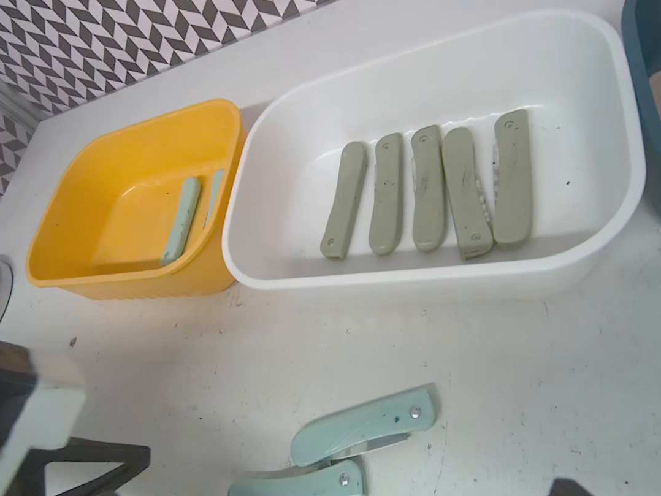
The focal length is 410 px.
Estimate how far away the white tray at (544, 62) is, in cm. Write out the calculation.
Physical size ≈ 25.4 cm
Edges: (224, 228), (639, 129)
Apparent size = √((639 - 224)² + (228 - 129)²) = 427 px
Depth = focal length · physical size / apparent size = 410 · 25.4 / 427 = 24.4 cm
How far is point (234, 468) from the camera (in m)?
0.28
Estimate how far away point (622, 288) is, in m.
0.23
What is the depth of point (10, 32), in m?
0.62
